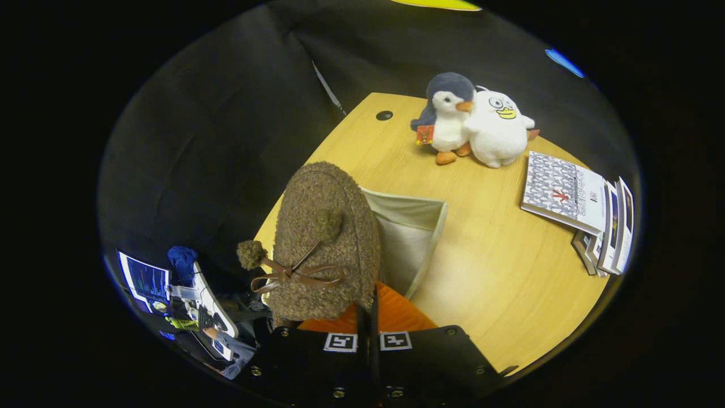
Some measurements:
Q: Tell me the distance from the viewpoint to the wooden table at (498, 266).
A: 28.5 centimetres
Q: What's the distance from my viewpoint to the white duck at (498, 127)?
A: 25.4 centimetres
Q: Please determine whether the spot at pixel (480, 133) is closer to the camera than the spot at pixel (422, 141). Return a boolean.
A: True
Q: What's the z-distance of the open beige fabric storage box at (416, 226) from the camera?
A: 35.1 centimetres
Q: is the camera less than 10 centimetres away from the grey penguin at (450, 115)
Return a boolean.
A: False
